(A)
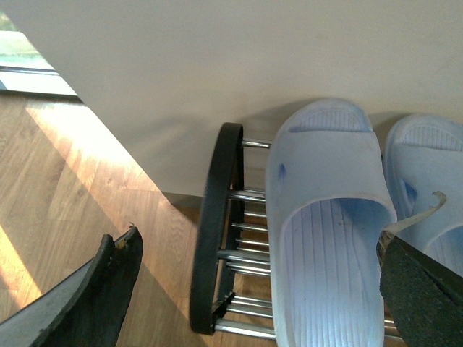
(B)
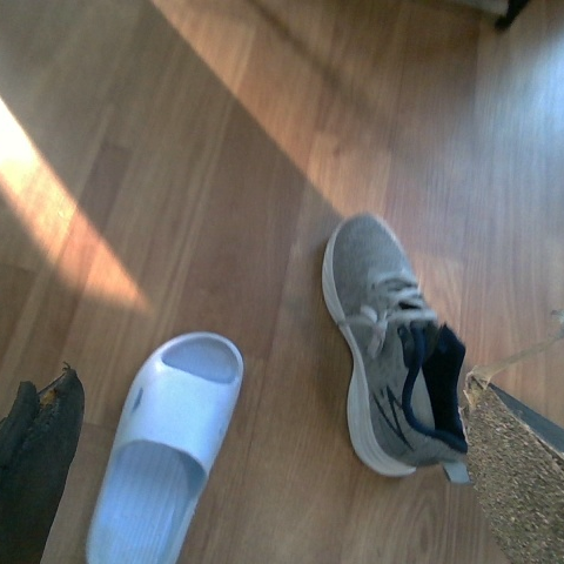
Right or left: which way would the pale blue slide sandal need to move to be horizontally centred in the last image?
right

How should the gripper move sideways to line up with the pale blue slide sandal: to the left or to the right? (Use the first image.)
right

